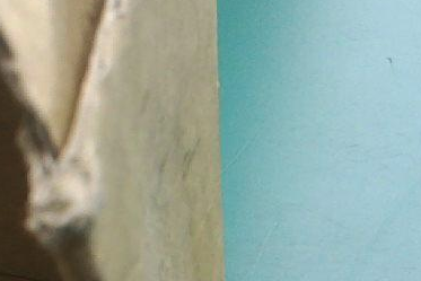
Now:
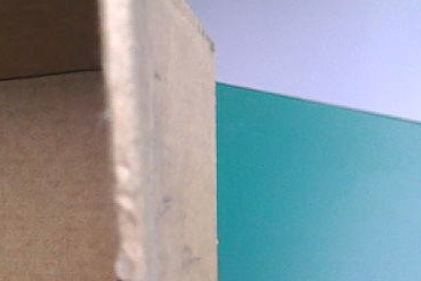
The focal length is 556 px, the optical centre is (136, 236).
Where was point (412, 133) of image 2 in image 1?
out of view
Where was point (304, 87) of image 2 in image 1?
out of view
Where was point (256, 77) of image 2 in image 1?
out of view
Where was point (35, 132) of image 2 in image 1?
out of view
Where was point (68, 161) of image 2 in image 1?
out of view
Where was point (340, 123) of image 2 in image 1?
out of view
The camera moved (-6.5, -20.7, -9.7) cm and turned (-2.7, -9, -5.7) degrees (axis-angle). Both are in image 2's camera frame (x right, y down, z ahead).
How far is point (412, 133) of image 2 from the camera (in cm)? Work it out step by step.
In image 1: out of view, so can't triangulate
Estimated depth ≈ 51.2 cm
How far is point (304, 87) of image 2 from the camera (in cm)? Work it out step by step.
In image 1: out of view, so can't triangulate
Estimated depth ≈ 59.5 cm
